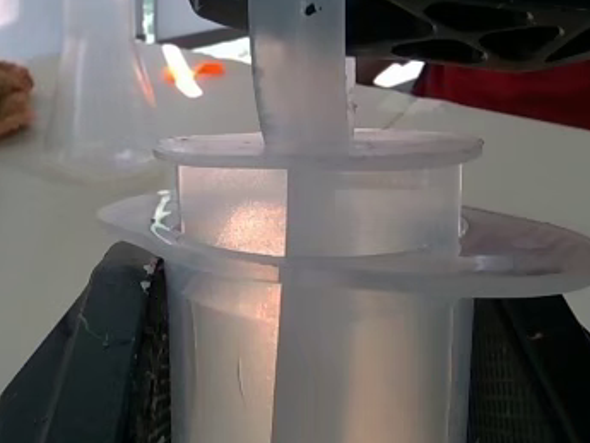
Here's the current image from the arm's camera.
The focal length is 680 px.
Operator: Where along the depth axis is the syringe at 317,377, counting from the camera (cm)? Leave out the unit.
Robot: 7.6
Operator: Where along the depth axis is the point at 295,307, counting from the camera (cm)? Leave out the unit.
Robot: 7.4
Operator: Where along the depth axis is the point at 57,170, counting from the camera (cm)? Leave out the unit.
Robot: 44.0
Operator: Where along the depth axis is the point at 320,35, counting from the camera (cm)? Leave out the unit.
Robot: 6.9
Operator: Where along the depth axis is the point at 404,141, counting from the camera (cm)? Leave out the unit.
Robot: 7.5
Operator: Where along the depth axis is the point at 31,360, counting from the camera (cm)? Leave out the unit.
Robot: 6.7
